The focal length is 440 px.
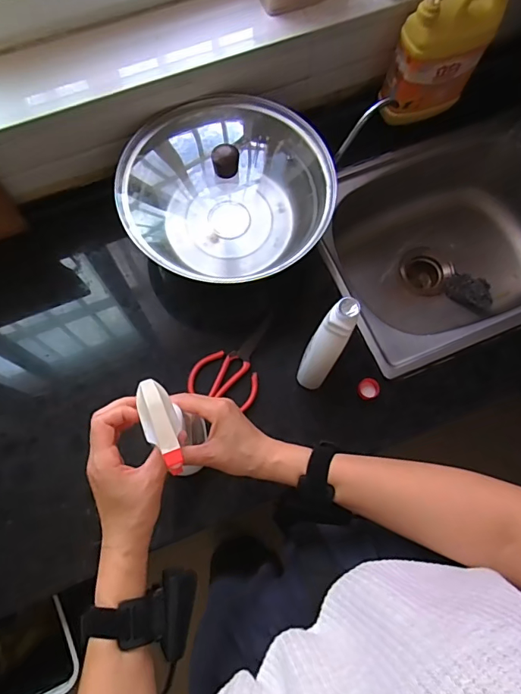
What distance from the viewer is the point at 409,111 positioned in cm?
77.2

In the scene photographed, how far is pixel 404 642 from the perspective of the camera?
240 millimetres

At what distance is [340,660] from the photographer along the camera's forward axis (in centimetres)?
28.4

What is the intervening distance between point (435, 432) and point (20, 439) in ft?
2.054

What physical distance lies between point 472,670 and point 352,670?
94 millimetres

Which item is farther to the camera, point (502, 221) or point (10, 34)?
point (502, 221)

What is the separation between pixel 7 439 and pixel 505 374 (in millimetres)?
790

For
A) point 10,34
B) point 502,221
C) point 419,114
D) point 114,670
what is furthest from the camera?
point 502,221

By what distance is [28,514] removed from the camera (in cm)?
63.5

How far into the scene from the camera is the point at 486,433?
690 millimetres

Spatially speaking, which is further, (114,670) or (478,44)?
(478,44)

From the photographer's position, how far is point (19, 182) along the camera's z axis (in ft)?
2.261

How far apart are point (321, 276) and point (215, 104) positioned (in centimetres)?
32.3

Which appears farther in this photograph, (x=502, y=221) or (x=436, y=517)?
(x=502, y=221)

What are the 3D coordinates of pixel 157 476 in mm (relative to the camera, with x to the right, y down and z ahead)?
(-94, 117, 399)

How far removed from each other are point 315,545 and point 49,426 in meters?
0.432

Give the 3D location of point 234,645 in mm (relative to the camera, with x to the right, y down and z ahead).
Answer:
(-25, 290, 429)

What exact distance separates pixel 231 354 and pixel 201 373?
0.057 metres

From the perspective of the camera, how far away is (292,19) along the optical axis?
0.685 metres

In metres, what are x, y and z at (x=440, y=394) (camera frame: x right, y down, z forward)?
(0.283, 0.075, 0.705)

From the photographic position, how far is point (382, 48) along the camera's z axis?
2.441ft

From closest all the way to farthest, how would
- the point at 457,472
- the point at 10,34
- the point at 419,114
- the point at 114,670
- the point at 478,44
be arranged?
the point at 114,670 < the point at 457,472 < the point at 10,34 < the point at 478,44 < the point at 419,114

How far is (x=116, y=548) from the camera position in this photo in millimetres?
381
